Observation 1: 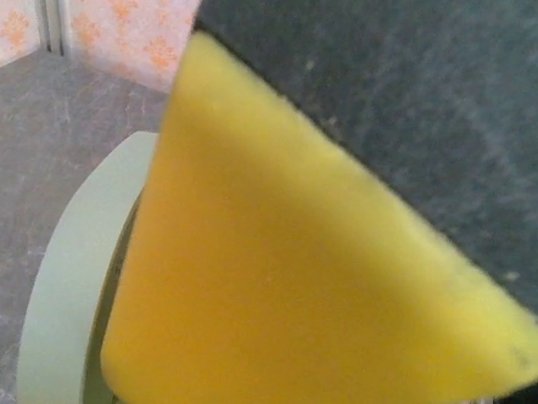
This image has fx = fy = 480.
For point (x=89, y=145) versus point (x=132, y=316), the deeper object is point (x=89, y=145).
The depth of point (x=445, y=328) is 3.2 centimetres.
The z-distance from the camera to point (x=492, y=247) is 3.1 centimetres.
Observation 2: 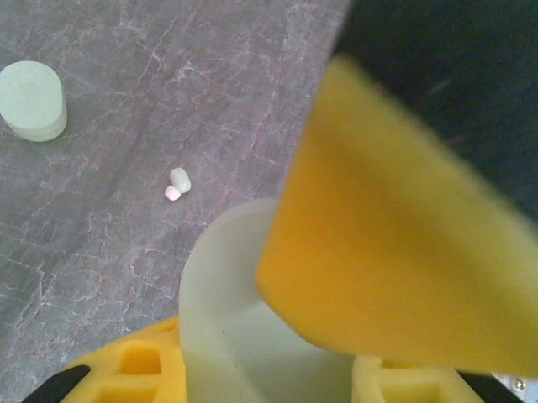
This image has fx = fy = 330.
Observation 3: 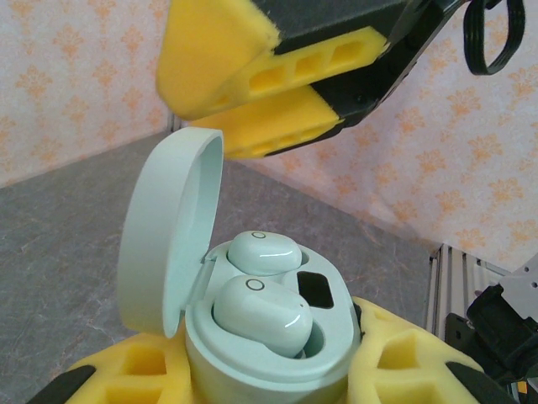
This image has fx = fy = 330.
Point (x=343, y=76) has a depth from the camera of 14.7 centimetres.
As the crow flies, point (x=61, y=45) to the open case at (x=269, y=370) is 68.4 centimetres.
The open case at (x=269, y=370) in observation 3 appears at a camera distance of 5.8 centimetres.
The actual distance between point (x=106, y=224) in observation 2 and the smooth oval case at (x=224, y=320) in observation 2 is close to 21.5 centimetres.
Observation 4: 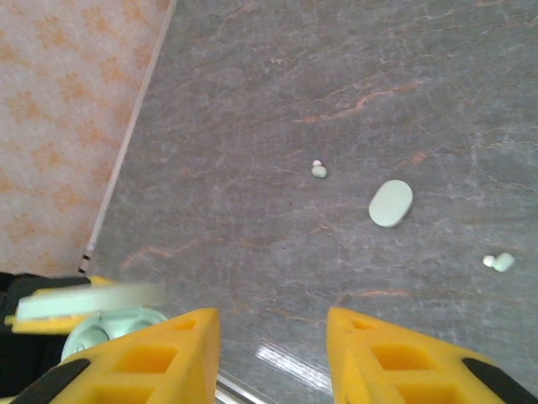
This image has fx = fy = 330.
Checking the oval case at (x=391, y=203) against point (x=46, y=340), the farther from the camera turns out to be the oval case at (x=391, y=203).
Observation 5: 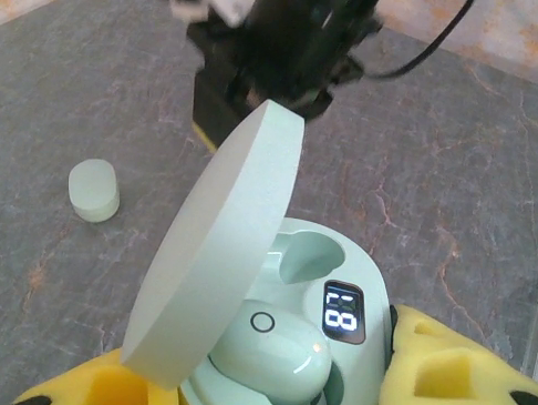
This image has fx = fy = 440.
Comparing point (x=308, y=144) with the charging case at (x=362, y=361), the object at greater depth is point (x=308, y=144).
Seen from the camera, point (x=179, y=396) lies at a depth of 7.0 centimetres.
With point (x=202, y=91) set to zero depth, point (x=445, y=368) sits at -19.0 centimetres.
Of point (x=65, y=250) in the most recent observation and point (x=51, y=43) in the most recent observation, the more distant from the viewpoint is point (x=51, y=43) in the most recent observation.
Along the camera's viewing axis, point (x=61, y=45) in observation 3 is 56.3 centimetres out.
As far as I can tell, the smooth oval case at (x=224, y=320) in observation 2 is 6.5 centimetres from the camera.
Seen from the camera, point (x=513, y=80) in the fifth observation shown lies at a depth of 57.3 centimetres.
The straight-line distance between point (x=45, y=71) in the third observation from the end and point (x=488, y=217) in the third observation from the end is 86.3 centimetres.
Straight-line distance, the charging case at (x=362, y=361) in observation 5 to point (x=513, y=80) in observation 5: 61.8 centimetres.
